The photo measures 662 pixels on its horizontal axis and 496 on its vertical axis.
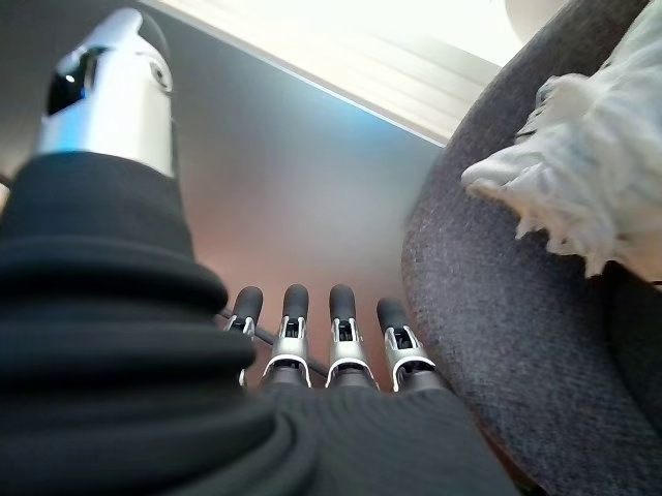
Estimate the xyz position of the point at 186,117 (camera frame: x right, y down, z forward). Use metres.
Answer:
(-0.339, -0.312, 0.912)

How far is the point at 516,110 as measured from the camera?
23.68 inches

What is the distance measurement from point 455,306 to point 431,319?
44 mm

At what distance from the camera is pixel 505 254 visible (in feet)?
1.798

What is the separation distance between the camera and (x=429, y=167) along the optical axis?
0.789m

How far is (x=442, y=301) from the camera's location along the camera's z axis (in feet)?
1.611

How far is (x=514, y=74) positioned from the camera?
1.983 feet

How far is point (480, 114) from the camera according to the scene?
654 millimetres

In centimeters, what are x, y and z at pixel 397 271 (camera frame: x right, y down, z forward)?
(23.5, 11.2, 83.9)

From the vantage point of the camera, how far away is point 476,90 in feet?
4.110

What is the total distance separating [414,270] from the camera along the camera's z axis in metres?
0.563

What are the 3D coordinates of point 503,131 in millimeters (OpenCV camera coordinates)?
(370, -183, 619)

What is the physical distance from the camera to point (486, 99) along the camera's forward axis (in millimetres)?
649
